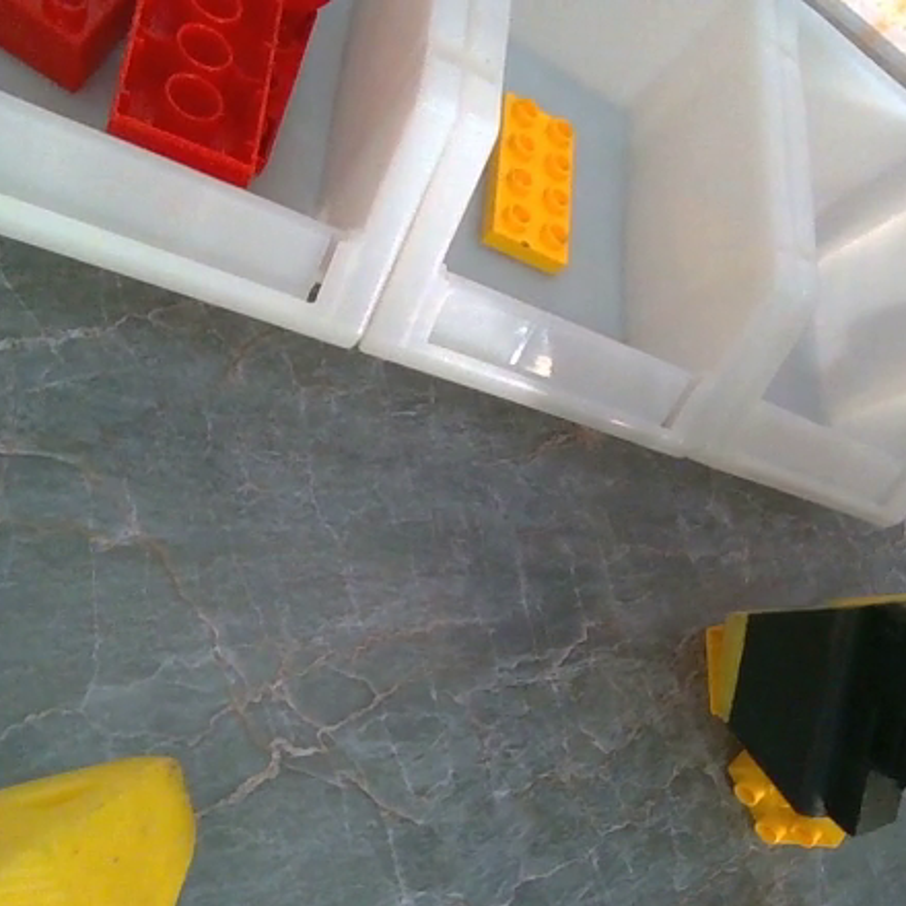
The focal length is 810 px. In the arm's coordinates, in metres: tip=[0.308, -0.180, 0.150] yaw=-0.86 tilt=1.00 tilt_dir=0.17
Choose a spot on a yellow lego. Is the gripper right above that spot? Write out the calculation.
Yellow lego: pixel (528, 211)
Spot straight below the gripper: (236, 796)
Gap right in the picture ≈ 0.069 m
Gap up in the picture ≈ 0.195 m
Picture right, in the arm's axes = (cos(yaw), sin(yaw)) = (cos(-0.86), sin(-0.86)) = (0.652, -0.758)
Picture up, in the arm's axes = (-sin(yaw), cos(yaw)) = (0.758, 0.652)
Move = gap right * picture right + gap up * picture up = 0.069 * (0.652, -0.758) + 0.195 * (0.758, 0.652) = (0.193, 0.075) m
Goal = tip + move = (0.308, -0.180) + (0.193, 0.075) = (0.501, -0.105) m
Length of the move = sqrt(0.193^2 + 0.075^2) = 0.207 m
Lined up (within 0.02 m)? 0.207 >= 0.02, so no
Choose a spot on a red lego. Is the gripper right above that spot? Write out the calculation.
Red lego: pixel (60, 40)
Spot straight below the gripper: (236, 796)
Gap right in the picture ≈ -0.072 m
Gap up in the picture ≈ 0.180 m
Picture right, in the arm's axes = (cos(yaw), sin(yaw)) = (cos(-0.86), sin(-0.86)) = (0.652, -0.758)
Picture up, in the arm's axes = (-sin(yaw), cos(yaw)) = (0.758, 0.652)
Move = gap right * picture right + gap up * picture up = -0.072 * (0.652, -0.758) + 0.180 * (0.758, 0.652) = (0.089, 0.172) m
Goal = tip + move = (0.308, -0.180) + (0.089, 0.172) = (0.397, -0.008) m
Length of the move = sqrt(0.089^2 + 0.172^2) = 0.194 m
Lined up (within 0.02 m)? 0.194 >= 0.02, so no
